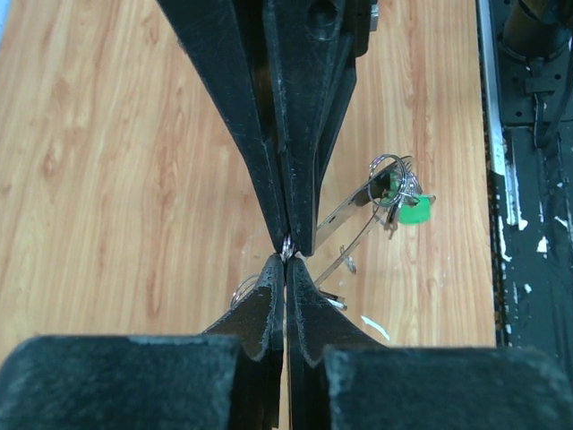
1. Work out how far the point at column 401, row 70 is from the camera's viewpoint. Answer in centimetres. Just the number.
45.0
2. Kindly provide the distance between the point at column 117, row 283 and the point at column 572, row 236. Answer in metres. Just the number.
0.489
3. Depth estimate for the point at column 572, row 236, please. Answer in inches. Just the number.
14.3
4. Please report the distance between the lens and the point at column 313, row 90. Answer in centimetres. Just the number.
10.7
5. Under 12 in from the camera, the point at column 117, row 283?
no
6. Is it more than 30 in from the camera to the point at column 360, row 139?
no
